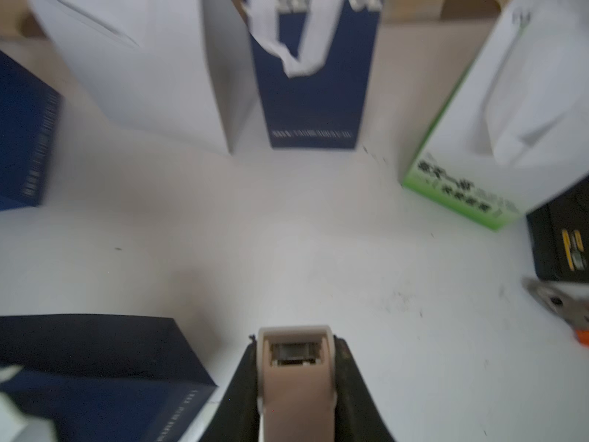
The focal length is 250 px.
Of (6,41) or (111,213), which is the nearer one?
(111,213)

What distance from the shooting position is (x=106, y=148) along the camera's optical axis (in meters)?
0.380

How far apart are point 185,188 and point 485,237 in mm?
395

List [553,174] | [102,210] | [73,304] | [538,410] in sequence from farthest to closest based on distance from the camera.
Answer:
[102,210] → [73,304] → [538,410] → [553,174]

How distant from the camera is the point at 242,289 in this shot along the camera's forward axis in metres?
0.311

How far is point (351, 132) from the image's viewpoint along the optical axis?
316 millimetres

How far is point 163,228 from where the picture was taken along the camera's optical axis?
13.39 inches

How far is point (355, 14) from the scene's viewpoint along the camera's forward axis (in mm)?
209

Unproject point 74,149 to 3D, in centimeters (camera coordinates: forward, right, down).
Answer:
(38.5, -34.8, -10.5)

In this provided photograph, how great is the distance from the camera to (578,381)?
0.858 ft

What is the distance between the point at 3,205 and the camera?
353 mm

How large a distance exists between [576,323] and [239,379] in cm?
36.8

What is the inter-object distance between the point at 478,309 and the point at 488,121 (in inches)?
7.69

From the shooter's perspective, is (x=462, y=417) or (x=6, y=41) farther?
(x=6, y=41)

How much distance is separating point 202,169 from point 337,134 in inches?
7.76

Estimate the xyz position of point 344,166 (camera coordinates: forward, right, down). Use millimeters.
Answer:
(342, 69, -71)

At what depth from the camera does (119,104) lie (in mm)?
330

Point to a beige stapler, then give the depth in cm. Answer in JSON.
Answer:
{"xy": [293, 355], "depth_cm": 8.0}
